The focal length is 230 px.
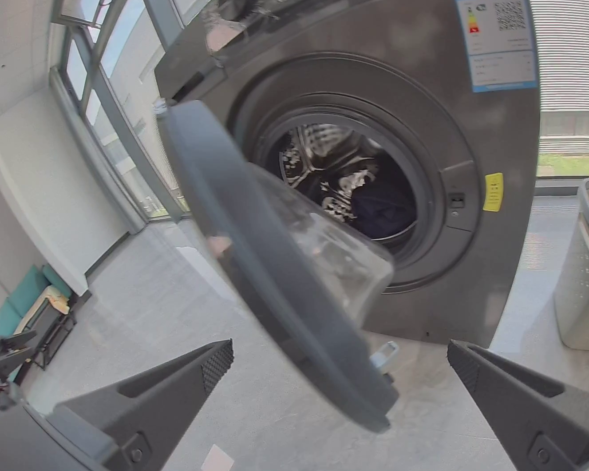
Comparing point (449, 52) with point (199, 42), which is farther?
point (199, 42)

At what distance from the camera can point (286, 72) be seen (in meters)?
0.257

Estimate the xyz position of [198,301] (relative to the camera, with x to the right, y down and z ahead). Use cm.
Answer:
(-52.2, 35.0, 119.6)

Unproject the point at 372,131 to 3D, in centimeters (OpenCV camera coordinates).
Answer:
(9.1, -12.7, 25.2)

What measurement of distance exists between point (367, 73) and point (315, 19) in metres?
0.084

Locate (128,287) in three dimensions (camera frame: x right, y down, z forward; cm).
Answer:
(-146.0, 45.4, 181.2)

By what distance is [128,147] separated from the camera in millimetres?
2096

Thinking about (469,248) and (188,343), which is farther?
(188,343)

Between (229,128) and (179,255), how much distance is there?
1.688m

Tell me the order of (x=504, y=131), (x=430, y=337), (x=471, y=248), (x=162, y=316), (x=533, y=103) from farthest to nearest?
(x=162, y=316) > (x=430, y=337) > (x=471, y=248) > (x=504, y=131) > (x=533, y=103)

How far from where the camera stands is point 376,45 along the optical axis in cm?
18.1

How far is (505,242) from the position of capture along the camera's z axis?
23.4 centimetres

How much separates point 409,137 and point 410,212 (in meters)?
0.251

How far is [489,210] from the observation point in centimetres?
22.4

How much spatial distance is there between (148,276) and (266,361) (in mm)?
1538

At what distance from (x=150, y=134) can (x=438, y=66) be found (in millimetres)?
2448

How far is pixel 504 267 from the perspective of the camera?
25.8cm

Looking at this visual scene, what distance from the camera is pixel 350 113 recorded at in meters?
0.254

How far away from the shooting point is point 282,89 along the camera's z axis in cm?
28.0

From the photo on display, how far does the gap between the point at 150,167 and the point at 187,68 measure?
2396 millimetres

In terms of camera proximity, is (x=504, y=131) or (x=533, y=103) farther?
(x=504, y=131)

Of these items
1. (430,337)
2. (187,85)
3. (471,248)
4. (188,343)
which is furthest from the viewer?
(188,343)

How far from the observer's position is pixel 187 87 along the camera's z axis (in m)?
0.355
